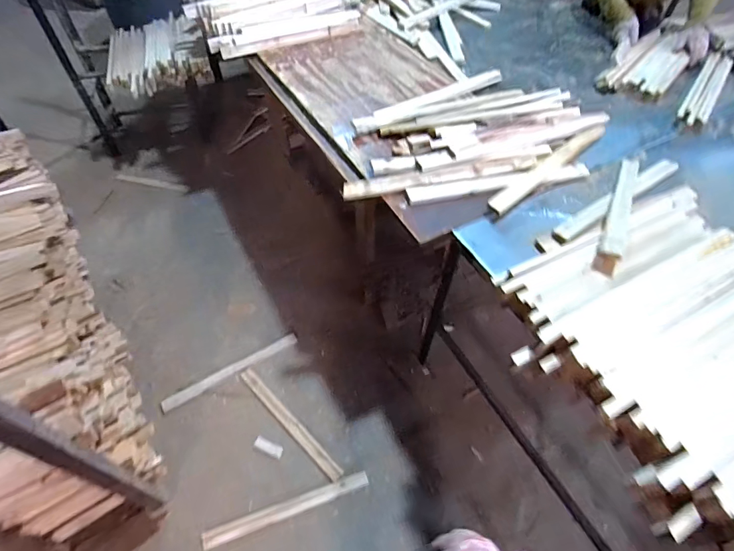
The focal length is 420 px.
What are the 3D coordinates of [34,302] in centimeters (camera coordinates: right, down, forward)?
(-88.7, 7.2, 110.7)

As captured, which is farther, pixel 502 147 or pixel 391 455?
pixel 391 455

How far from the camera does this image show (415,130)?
1.126m

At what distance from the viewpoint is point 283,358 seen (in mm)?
1468

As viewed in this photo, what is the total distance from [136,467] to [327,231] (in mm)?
1117

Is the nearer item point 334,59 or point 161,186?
point 334,59

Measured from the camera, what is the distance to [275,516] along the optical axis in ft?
3.885

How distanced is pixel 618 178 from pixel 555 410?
773 mm

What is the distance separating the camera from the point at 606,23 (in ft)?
5.583

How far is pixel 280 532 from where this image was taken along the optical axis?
3.799 feet

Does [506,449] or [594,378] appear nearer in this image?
[594,378]

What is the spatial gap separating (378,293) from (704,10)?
5.298ft

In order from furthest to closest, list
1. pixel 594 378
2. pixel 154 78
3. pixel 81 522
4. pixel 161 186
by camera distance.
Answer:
pixel 161 186
pixel 154 78
pixel 81 522
pixel 594 378

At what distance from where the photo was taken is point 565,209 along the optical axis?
1.020m

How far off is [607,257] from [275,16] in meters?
1.406

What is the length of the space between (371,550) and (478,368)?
0.699 m

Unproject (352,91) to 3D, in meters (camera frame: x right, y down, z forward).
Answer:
(-0.046, -0.596, 1.343)

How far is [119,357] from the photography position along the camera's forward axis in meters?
1.258

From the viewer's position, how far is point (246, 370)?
4.759ft

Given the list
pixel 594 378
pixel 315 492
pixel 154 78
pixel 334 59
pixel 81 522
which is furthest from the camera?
pixel 154 78

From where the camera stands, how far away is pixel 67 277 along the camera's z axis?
4.286 ft

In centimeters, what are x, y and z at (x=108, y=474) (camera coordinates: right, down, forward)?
(-53.0, 40.7, 85.1)

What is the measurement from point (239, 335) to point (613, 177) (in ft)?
4.292
